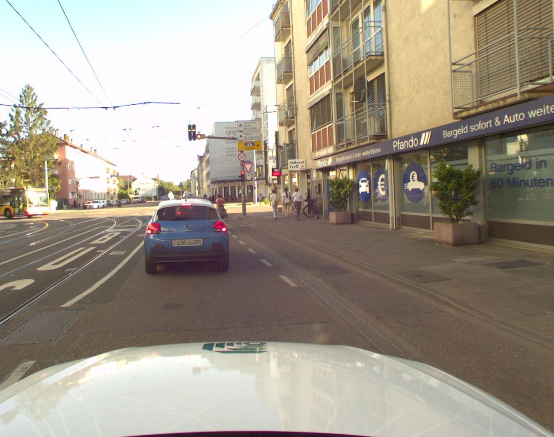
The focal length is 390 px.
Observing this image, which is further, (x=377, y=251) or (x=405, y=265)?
(x=377, y=251)

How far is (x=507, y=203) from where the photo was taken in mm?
9719

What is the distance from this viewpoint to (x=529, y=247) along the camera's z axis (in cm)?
867

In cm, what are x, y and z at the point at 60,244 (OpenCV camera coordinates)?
(-741, 88, 1256)

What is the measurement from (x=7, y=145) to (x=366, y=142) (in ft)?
209

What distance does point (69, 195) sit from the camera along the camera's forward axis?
6827 cm

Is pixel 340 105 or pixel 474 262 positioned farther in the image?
pixel 340 105

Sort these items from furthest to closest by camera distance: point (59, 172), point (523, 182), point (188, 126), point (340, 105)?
1. point (59, 172)
2. point (188, 126)
3. point (340, 105)
4. point (523, 182)

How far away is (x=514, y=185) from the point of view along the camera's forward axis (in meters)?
9.00

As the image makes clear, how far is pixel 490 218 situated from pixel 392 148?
377 centimetres

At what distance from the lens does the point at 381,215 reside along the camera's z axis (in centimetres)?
1454

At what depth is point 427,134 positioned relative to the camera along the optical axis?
10.8 m

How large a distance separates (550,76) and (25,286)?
33.4 feet

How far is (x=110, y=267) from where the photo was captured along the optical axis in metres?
8.31

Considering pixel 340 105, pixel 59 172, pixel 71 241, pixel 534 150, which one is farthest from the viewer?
pixel 59 172

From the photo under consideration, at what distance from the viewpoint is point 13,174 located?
55896 millimetres

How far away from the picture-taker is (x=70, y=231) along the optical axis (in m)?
17.7

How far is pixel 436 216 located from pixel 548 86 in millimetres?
4438

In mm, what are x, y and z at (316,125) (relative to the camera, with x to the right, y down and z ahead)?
(1768, -4372, 18639)

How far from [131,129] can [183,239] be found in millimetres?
16180

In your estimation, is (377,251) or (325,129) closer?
(377,251)

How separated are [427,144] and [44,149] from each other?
2444 inches

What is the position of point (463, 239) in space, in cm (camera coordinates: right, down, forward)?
(416, 42, 957)
